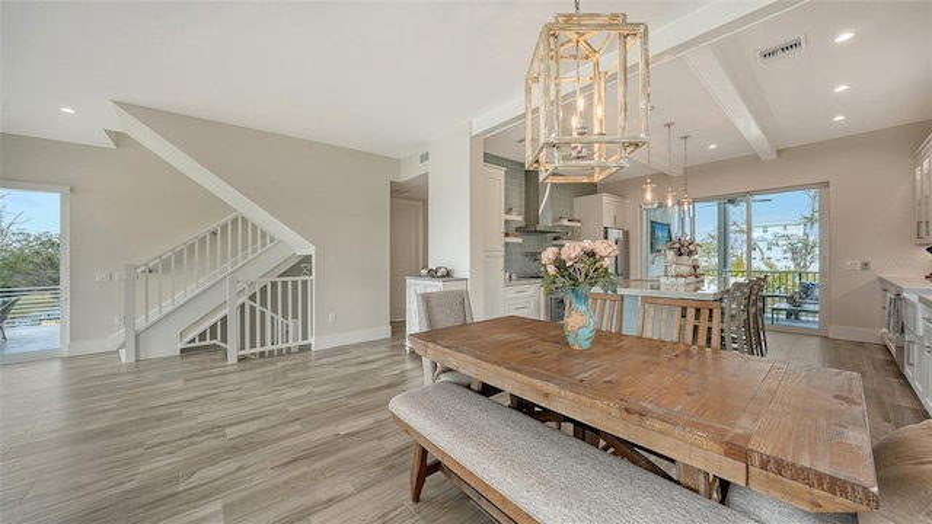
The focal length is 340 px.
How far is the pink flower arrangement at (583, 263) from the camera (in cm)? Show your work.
Endpoints: (540, 258), (617, 254)
Real size ≈ 38.6 cm
Apparent size = √((617 − 540)² + (258 − 254)²) = 77 px
Depth = focal length × real size ÷ apparent size = 340 × 38.6 ÷ 77 = 170.4 cm
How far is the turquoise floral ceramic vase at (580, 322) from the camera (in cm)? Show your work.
Endpoints: (580, 286), (579, 349)
Real size ≈ 31.4 cm
Apparent size = √((580 − 579)² + (349 − 286)²) = 63 px
Depth = focal length × real size ÷ apparent size = 340 × 31.4 ÷ 63 = 169.5 cm
